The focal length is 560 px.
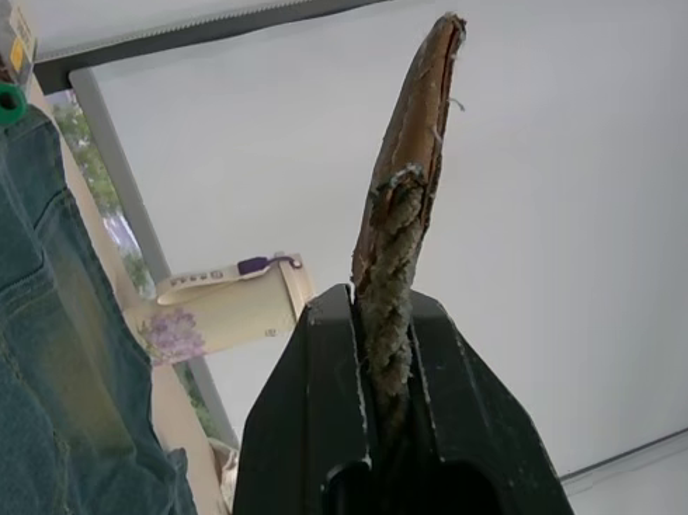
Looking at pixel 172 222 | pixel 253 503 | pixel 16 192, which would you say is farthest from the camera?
pixel 172 222

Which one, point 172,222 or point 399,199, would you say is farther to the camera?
point 172,222

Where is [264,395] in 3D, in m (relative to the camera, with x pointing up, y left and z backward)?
(-0.017, 0.010, -0.067)

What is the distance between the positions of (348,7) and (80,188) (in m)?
0.46

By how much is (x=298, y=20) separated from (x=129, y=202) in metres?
0.34

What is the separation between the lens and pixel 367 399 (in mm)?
64

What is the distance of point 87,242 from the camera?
43.3 centimetres

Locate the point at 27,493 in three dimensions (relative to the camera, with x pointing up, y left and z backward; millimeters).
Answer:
(-101, 135, -224)

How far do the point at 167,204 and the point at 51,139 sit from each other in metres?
0.40

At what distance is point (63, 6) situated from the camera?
0.61 m

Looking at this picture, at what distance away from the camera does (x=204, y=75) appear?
71.9cm

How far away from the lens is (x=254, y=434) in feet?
0.20

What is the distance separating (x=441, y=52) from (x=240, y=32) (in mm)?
701

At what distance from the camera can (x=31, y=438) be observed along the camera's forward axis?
0.794 ft

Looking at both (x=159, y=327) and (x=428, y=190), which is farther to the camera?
(x=159, y=327)

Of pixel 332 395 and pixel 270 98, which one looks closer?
pixel 332 395

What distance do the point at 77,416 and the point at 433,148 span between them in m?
0.30

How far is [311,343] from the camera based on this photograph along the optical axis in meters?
0.07

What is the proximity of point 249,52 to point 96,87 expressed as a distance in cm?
20.1

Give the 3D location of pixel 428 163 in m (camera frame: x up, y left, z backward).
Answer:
(0.012, -0.010, -0.068)

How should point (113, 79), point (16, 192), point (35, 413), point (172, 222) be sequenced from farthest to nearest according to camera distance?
point (172, 222)
point (113, 79)
point (16, 192)
point (35, 413)

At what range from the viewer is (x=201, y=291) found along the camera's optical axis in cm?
53.0

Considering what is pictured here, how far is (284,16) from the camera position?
72.1cm
